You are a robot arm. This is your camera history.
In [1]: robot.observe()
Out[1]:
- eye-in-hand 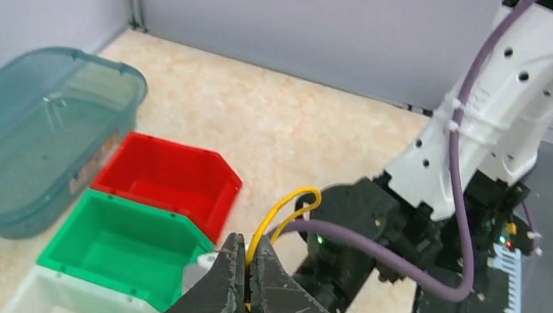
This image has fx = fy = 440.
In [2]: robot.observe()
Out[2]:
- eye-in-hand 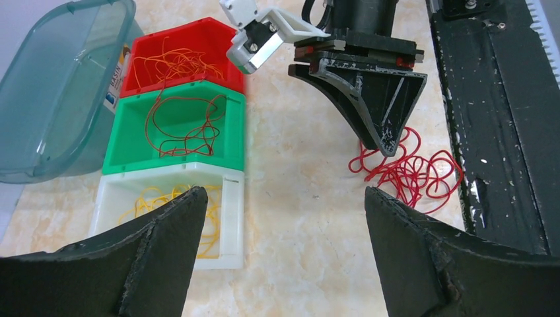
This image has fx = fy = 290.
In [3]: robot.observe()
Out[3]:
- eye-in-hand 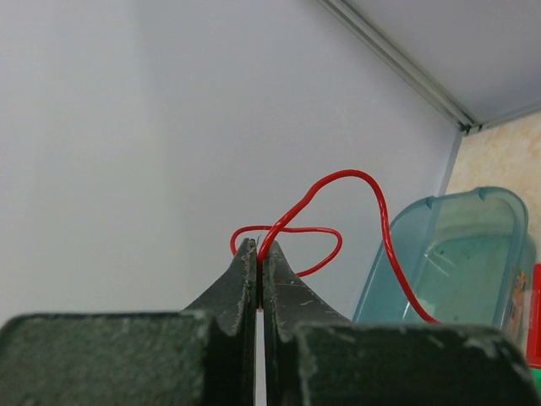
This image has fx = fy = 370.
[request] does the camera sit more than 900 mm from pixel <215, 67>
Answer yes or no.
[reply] No
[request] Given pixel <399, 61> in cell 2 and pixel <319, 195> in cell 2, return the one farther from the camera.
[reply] It's pixel <319, 195> in cell 2.
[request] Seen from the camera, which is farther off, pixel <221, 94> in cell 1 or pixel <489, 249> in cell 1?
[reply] Pixel <221, 94> in cell 1 is the more distant one.
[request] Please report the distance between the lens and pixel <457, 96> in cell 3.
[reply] 797 mm from the camera.
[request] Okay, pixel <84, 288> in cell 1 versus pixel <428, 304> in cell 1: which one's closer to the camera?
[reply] I'd say pixel <84, 288> in cell 1.
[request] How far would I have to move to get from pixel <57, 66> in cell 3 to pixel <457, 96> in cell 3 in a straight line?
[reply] I get 766 mm.
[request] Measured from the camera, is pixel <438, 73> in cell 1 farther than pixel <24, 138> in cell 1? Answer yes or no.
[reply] Yes
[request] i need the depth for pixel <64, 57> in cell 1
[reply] Approximately 777 mm.
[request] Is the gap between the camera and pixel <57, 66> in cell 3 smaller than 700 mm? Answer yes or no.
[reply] Yes
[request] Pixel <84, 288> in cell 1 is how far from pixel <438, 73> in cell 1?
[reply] Approximately 747 mm.
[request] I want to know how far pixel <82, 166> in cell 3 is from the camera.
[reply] Roughly 495 mm from the viewpoint.
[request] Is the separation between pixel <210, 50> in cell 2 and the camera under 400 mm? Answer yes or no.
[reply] No
